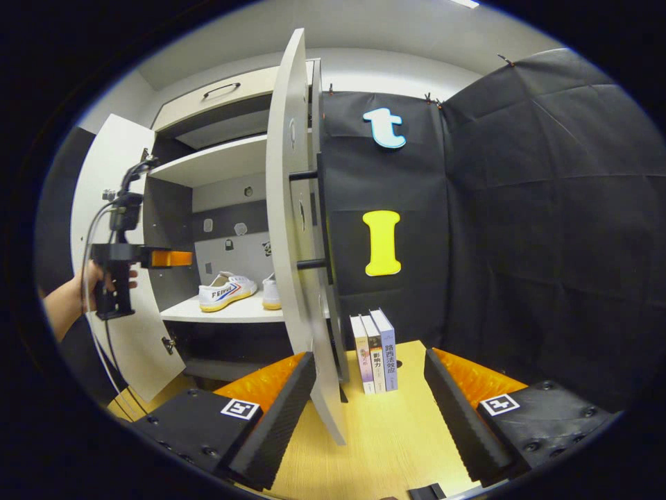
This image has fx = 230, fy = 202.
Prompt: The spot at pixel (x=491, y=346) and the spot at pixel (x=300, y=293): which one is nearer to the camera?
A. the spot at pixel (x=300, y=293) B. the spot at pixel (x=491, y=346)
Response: A

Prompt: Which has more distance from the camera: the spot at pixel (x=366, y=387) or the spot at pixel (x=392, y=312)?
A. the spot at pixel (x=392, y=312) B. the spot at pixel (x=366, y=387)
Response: A

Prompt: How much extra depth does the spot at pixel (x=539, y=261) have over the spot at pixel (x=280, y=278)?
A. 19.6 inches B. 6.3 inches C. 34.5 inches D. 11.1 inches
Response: D

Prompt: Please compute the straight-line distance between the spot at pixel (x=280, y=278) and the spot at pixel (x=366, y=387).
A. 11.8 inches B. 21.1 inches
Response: B

